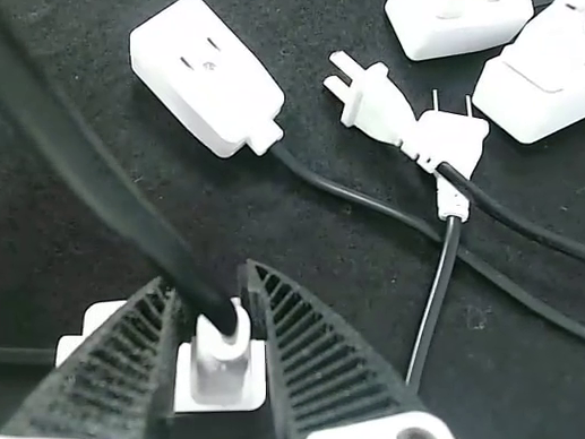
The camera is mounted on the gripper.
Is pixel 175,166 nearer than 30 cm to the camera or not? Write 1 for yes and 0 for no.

1

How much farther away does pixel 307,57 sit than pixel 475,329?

2.6 cm.

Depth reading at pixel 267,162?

18.0 cm.

